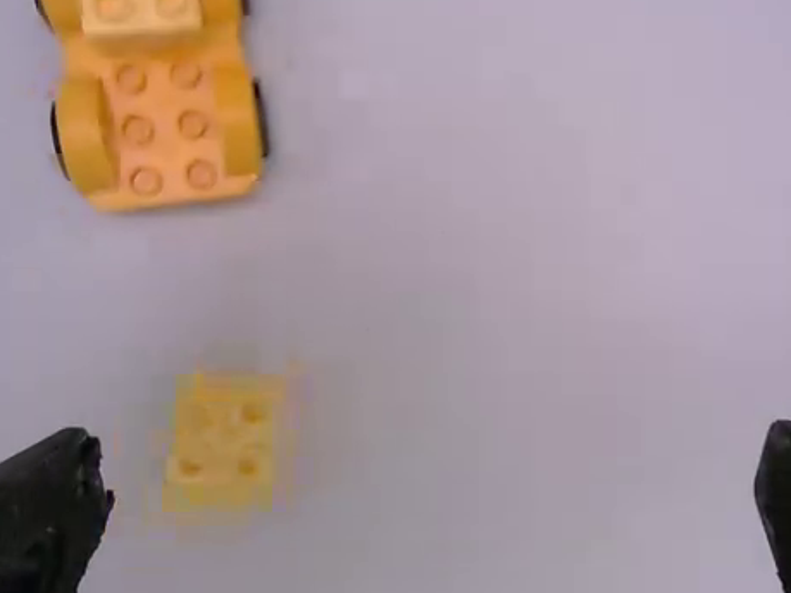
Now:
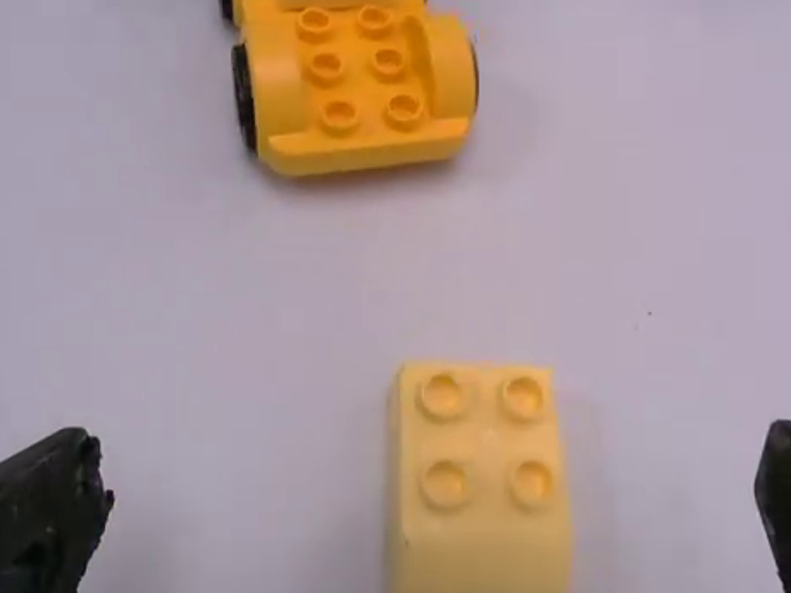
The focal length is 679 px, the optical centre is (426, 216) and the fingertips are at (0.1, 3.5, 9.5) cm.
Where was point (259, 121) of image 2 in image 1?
[71, 177]
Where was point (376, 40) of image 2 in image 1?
[183, 93]
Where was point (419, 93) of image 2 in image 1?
[216, 154]
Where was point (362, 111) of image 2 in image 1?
[165, 173]
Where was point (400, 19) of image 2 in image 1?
[207, 70]
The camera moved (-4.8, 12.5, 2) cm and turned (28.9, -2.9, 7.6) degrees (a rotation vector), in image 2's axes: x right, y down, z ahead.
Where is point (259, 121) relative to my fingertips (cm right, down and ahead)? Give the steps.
Match in image 1: (71, 177)
Lens distortion: small
With the camera's turn undone = (71, 177) rotated by (-28.9, 2.9, -7.6) degrees = (95, 590)
Parallax in y = 590 − 121 = 469 px
Pixels from centre = 590 − 216 = 374 px
Depth = (focal length × move down − pixels from centre × move ahead) ÷ parallax = (679 × 12.5 − 374 × 2) ÷ 469 = (8487.5 − 748) ÷ 469 = 7739.5 ÷ 469 = 16.5 cm
Right of the camera = (x − centre x) × depth ÷ focal length = (259 − 426) × 16.5 ÷ 679 = -4.1 cm
Down from the camera = (y − centre y) × depth ÷ focal length = (121 − 216) × 16.5 ÷ 679 = -2.3 cm
Offset = (right, down, depth) − fingertips = (-4.1, -2.3, 16.5) − (0.1, 3.5, 9.5) = (-4.2, -5.8, 7.0) cm
Between the fingers? no
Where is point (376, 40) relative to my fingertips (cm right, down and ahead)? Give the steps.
Match in image 1: (183, 93)
Lens distortion: small
With the camera's turn undone = (183, 93) rotated by (-28.9, 2.9, -7.6) degrees = (220, 476)
Parallax in y = 476 − 40 = 436 px
Pixels from centre = 476 − 216 = 260 px
Depth = (focal length × move down − pixels from centre × move ahead) ÷ parallax = (679 × 12.5 − 260 × 2) ÷ 436 = (8487.5 − 520) ÷ 436 = 7967.5 ÷ 436 = 18.3 cm
Right of the camera = (x − centre x) × depth ÷ focal length = (376 − 426) × 18.3 ÷ 679 = -1.3 cm
Down from the camera = (y − centre y) × depth ÷ focal length = (40 − 216) × 18.3 ÷ 679 = -4.7 cm
Offset = (right, down, depth) − fingertips = (-1.3, -4.7, 18.3) − (0.1, 3.5, 9.5) = (-1.4, -8.2, 8.8) cm
Between the fingers? no
